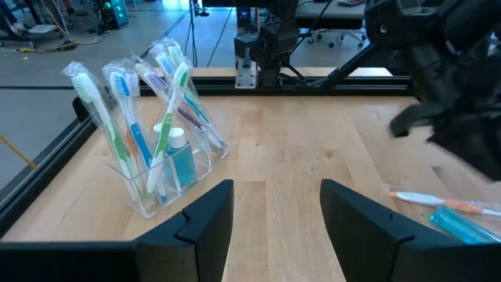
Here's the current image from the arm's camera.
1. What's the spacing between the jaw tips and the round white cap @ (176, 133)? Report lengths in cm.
Around 26.0 centimetres.
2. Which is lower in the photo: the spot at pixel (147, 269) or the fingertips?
The spot at pixel (147, 269).
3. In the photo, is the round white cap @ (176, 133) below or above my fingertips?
Above.
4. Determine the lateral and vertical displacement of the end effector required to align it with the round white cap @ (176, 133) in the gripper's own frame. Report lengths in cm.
11.3 centimetres left, 4.9 centimetres down.
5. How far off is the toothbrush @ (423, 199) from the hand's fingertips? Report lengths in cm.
Around 35.9 centimetres.
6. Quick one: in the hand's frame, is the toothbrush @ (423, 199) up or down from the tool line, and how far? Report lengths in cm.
14.7 centimetres down.
